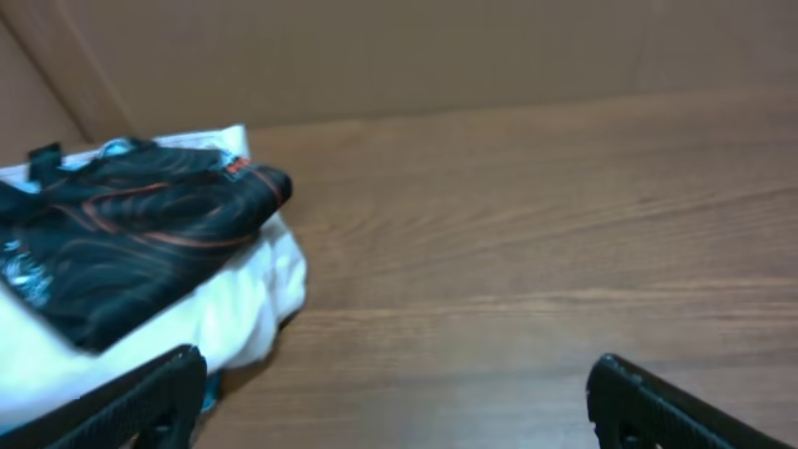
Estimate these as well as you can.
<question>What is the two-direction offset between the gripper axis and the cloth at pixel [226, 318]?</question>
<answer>left by 13.0 centimeters; down by 12.3 centimeters</answer>
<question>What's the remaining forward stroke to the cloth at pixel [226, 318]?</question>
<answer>approximately 17.0 centimeters</answer>
